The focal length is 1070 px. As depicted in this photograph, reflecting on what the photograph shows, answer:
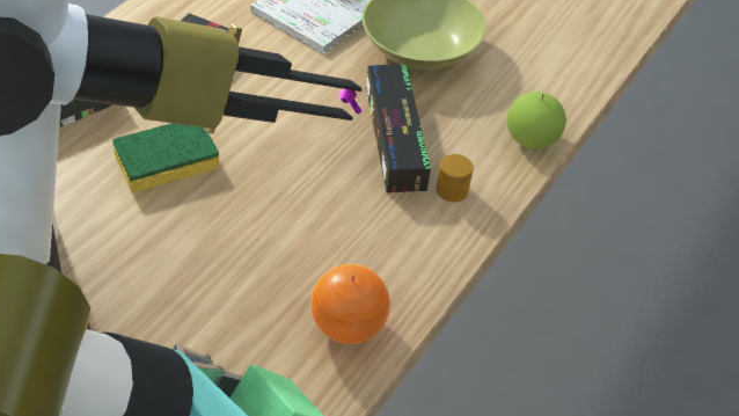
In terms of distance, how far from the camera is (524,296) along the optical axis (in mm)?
2060

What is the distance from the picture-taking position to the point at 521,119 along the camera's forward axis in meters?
1.22

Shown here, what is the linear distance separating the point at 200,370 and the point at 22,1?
0.901ft

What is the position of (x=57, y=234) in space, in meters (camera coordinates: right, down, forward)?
(-0.326, 0.028, 1.113)

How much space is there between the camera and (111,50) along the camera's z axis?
780 mm

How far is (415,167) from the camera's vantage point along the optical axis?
116.8 cm

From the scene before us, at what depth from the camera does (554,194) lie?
2.25 meters

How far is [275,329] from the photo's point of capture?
1055 millimetres

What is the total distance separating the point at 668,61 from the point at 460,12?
1344 millimetres

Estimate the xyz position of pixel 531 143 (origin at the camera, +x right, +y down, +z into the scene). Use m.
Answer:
(0.184, -0.074, 1.226)

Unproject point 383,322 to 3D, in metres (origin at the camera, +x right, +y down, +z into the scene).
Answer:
(0.014, 0.109, 1.025)

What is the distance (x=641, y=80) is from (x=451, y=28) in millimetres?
1260

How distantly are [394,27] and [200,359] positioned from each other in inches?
28.97

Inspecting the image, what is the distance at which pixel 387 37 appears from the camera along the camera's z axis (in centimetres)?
136.7

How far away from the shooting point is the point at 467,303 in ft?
6.69

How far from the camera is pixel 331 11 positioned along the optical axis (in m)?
1.39
